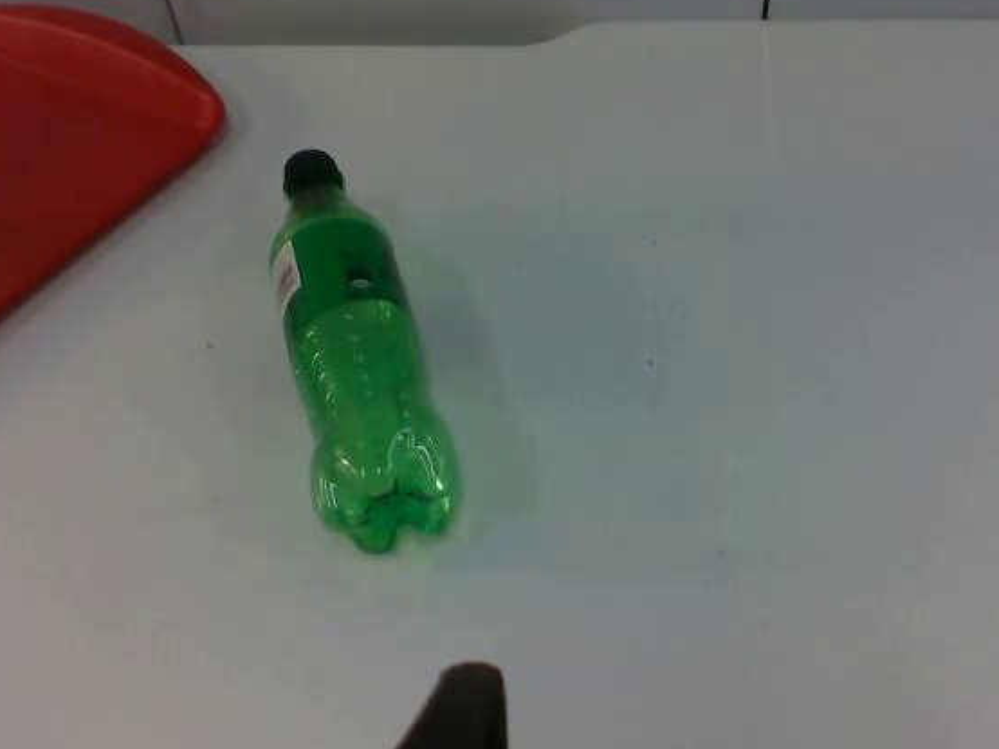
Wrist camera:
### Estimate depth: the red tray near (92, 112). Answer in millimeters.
The red tray near (92, 112) sits about 675 mm away.

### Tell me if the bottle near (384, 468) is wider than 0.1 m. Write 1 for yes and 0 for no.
0

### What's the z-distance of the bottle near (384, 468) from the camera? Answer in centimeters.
I'd estimate 43.3 cm.

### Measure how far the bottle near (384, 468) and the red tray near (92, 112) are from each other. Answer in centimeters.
About 38.5 cm, straight-line.

